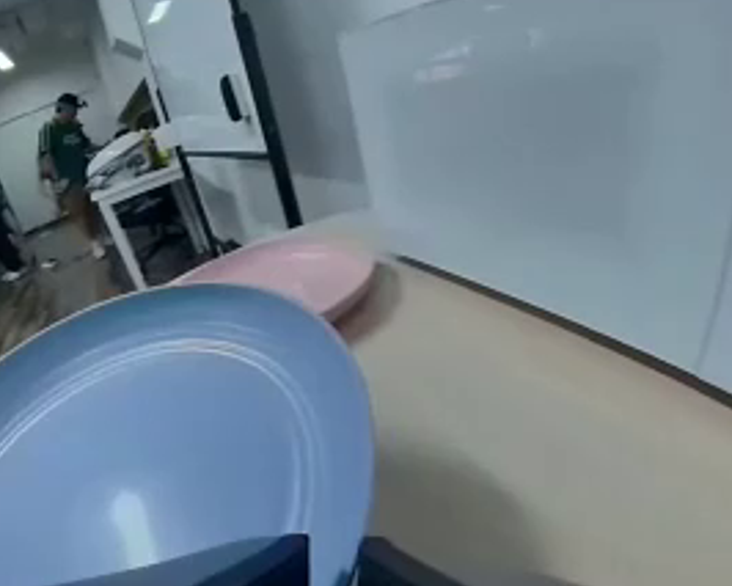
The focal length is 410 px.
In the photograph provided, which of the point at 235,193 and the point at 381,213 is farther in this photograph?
the point at 235,193

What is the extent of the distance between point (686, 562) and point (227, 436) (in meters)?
0.229

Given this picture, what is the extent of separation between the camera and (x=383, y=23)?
34.0 cm

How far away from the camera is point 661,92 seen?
0.631 feet

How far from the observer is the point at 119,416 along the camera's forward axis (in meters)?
0.176

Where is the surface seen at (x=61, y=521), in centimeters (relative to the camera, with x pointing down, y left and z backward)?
(9.9, 13.5, -14.1)

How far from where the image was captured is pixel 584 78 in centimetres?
22.6

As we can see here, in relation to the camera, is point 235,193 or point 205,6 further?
point 235,193

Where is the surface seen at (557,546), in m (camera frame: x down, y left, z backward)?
(0.126, -0.100, -0.180)

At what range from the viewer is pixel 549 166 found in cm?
27.5

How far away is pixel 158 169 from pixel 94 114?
10.402ft

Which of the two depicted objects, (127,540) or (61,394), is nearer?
(127,540)

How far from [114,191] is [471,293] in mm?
2201

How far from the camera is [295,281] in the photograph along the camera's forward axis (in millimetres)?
486

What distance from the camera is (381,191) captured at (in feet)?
1.503

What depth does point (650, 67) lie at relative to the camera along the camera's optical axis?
0.191 metres

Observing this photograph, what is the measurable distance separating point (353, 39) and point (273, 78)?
3.991 feet
